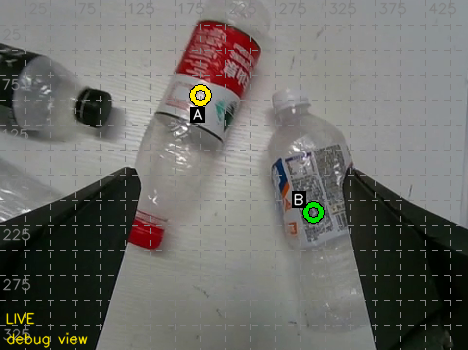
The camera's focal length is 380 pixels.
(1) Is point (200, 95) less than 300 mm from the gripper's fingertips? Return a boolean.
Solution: true
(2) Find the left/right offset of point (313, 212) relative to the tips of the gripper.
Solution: Probably 49 mm right.
